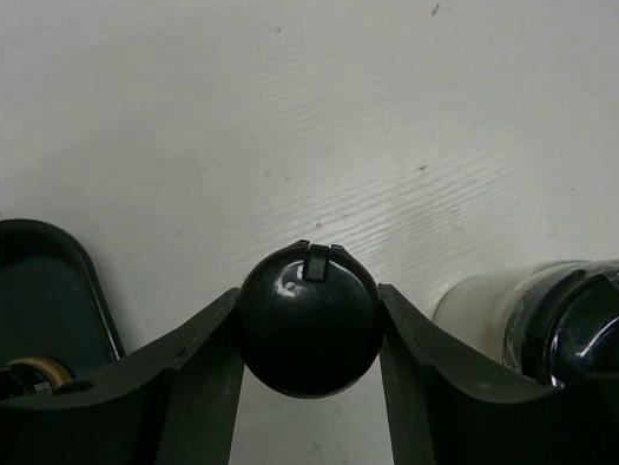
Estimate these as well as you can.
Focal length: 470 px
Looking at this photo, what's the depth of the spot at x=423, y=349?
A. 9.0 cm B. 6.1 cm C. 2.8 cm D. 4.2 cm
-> A.
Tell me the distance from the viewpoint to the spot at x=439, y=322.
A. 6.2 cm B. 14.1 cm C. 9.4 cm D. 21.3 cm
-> D.
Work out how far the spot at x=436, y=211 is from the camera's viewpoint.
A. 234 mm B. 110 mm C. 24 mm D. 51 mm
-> A.
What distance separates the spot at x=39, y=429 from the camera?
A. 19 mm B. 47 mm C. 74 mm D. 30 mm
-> B.
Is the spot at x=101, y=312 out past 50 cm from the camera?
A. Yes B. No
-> B.
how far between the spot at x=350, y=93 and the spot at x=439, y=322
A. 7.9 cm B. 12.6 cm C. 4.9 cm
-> B.
